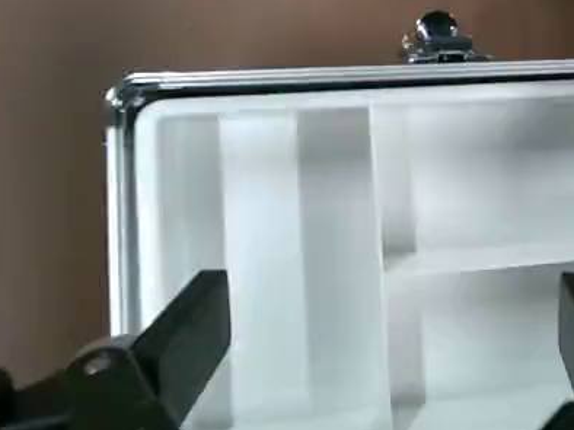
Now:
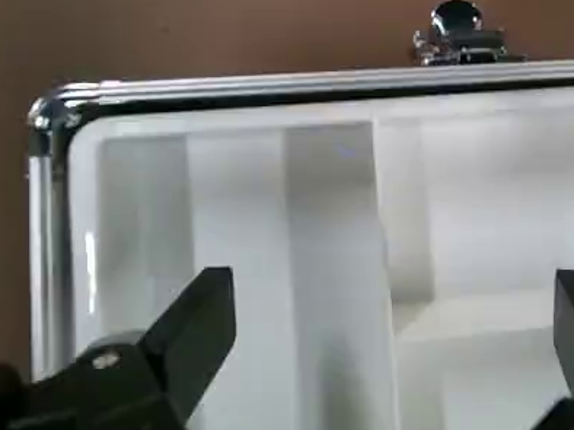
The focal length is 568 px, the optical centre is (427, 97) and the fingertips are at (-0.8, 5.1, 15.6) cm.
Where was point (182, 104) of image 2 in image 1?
[221, 90]
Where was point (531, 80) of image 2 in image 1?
[494, 76]
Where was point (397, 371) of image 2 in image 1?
[386, 309]
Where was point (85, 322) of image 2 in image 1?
[147, 270]
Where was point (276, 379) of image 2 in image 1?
[288, 316]
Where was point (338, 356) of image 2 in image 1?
[339, 295]
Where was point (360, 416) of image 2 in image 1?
[355, 342]
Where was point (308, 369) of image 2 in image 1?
[314, 304]
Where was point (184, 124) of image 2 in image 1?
[222, 106]
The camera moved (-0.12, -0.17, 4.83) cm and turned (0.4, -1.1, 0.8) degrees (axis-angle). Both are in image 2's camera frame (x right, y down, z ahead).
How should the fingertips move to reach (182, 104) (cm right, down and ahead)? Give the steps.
Same point in image 1: (221, 90)
Lens distortion: small
With the camera's turn undone = (221, 90) rotated by (-0.4, 1.1, -0.8) degrees = (233, 97)
Disparity in x = 233 − 182 = 51 px
Pixels from centre = 233 − 427 = -194 px
Depth = (focal length × move right − pixels from centre × move ahead) / disparity = (568 × (-0.12) − (-194) × 4.83) / 51 = (-68.16 − (-937.02)) / 51 = 868.86 / 51 = 17.0 cm
Right of the camera = (x − centre x) × depth / focal length = (182 − 427) × 17.0 / 568 = -7.3 cm
Down from the camera = (y − centre y) × depth / focal length = (104 − 97) × 17.0 / 568 = 0.2 cm
Offset = (right, down, depth) − fingertips = (-7.3, 0.2, 17.0) − (-0.8, 5.1, 15.6) = (-6.5, -4.9, 1.4) cm
Between the fingers? no
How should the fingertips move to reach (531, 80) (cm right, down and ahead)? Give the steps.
Same point in image 1: (494, 76)
Lens distortion: small
With the camera's turn undone = (494, 76) rotated by (-0.4, 1.1, -0.8) degrees = (505, 79)
Disparity in x = 505 − 531 = -26 px
Pixels from centre = 505 − 427 = 78 px
Depth = (focal length × move right − pixels from centre × move ahead) / disparity = (568 × (-0.12) − 78 × 4.83) / (-26) = (-68.16 − 376.74) / (-26) = -444.9 / (-26) = 17.1 cm
Right of the camera = (x − centre x) × depth / focal length = (531 − 427) × 17.1 / 568 = 3.1 cm
Down from the camera = (y − centre y) × depth / focal length = (80 − 97) × 17.1 / 568 = -0.5 cm
Offset = (right, down, depth) − fingertips = (3.1, -0.5, 17.1) − (-0.8, 5.1, 15.6) = (3.9, -5.6, 1.5) cm
Between the fingers? no
